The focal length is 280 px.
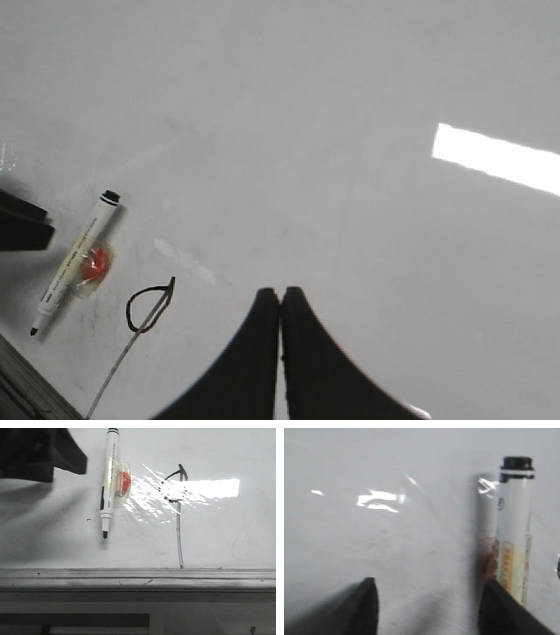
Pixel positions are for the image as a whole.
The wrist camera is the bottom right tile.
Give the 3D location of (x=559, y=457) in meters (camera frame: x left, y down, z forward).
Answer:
(-0.084, -0.046, 0.169)

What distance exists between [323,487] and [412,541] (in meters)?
0.049

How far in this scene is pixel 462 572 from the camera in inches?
6.25

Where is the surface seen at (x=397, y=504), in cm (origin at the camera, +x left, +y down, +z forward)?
(1.1, -1.3, 13.2)

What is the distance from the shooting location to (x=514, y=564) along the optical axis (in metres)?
0.141

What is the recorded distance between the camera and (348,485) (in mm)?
121

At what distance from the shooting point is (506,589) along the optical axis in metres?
0.102

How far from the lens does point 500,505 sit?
0.457ft

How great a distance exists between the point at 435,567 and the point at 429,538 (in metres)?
0.016

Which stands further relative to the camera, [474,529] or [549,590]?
[549,590]

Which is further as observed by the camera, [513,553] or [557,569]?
[557,569]

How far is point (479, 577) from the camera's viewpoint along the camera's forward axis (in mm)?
165

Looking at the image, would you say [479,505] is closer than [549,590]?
Yes

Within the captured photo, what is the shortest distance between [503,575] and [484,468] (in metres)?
0.057

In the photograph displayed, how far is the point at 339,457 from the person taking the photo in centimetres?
11.6

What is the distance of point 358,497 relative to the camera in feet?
0.407

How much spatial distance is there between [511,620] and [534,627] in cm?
1.0
